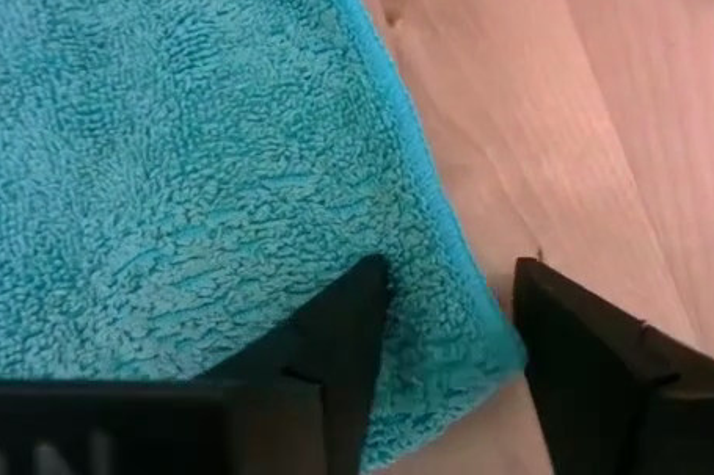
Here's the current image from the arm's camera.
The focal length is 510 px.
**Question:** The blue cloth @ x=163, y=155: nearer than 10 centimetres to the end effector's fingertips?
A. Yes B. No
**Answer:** A

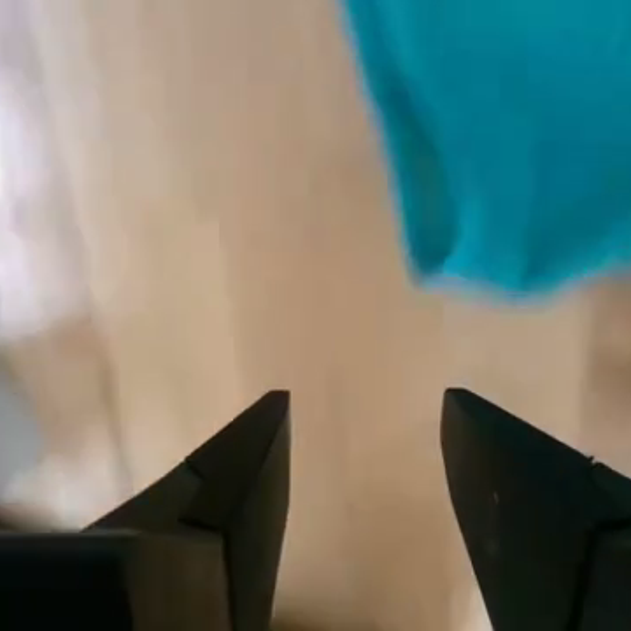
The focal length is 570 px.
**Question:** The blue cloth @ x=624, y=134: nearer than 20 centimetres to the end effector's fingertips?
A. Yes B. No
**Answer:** A

